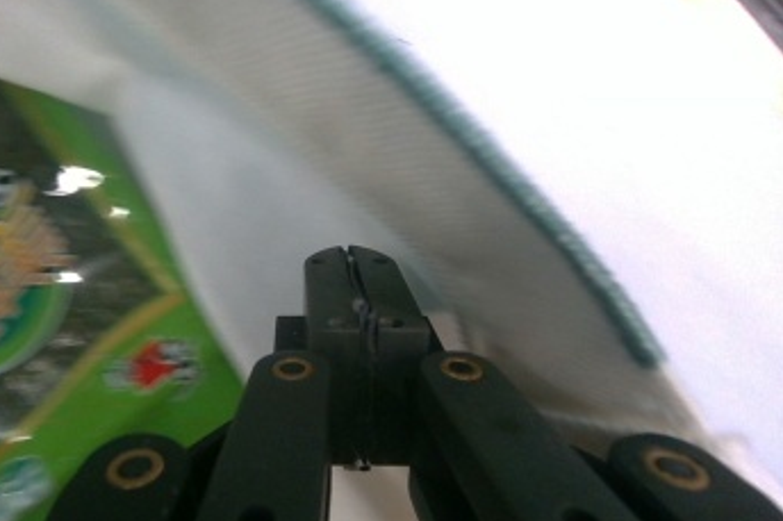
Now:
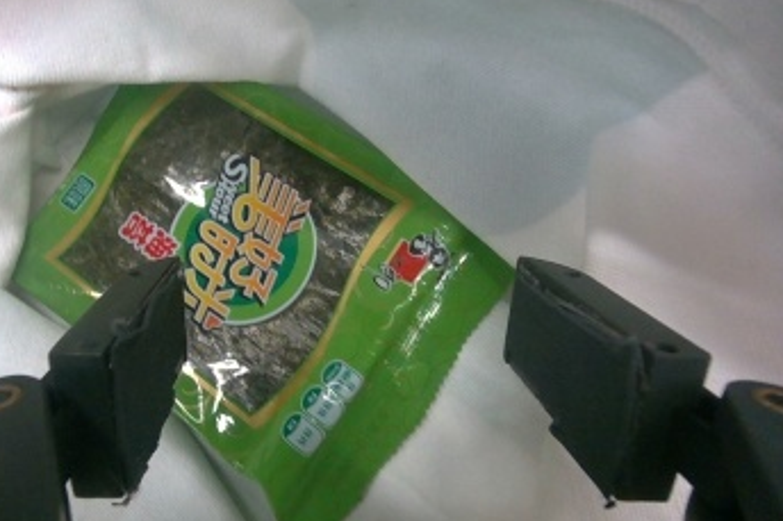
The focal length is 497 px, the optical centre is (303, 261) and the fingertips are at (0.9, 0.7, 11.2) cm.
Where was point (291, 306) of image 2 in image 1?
out of view
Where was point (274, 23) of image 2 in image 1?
[86, 45]
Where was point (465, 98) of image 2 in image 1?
[259, 219]
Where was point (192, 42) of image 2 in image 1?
out of view
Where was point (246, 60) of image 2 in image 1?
[44, 70]
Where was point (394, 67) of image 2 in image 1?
[208, 150]
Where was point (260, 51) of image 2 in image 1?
[64, 67]
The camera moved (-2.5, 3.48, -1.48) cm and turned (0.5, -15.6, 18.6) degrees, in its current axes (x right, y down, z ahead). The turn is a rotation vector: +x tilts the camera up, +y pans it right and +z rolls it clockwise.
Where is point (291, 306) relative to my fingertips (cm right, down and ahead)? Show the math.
In image 1: out of view, so can't triangulate
Depth by eye ≈ 15.8 cm
Right of the camera = (x - centre x) * depth / focal length = (291 - 303) * 15.8 / 497 = -0.4 cm
Down from the camera = (y - centre y) * depth / focal length = (306 - 261) * 15.8 / 497 = 1.4 cm
From the fingertips = (right, down, depth) - fingertips = (-0.4, 1.4, 15.8) - (0.9, 0.7, 11.2) = (-1.3, 0.7, 4.6) cm
Between the fingers? no
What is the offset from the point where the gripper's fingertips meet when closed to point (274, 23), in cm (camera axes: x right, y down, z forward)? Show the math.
In image 1: (86, 45)
Lens distortion: small
With the camera's turn undone = (86, 45) rotated by (-0.5, 15.6, -18.6) degrees = (182, 121)
Disparity in y = 121 - 23 = 98 px
Pixels from centre = 121 - 261 = -140 px
Depth = (focal length * move down - pixels from centre * move ahead) / disparity = (497 * 3.48 - (-140) * (-1.48)) / 98 = (1729.56 - 207.2) / 98 = 1522.36 / 98 = 15.5 cm
Right of the camera = (x - centre x) * depth / focal length = (274 - 303) * 15.5 / 497 = -0.9 cm
Down from the camera = (y - centre y) * depth / focal length = (23 - 261) * 15.5 / 497 = -7.4 cm
From the fingertips = (right, down, depth) - fingertips = (-0.9, -7.4, 15.5) - (0.9, 0.7, 11.2) = (-1.8, -8.1, 4.3) cm
Between the fingers? no
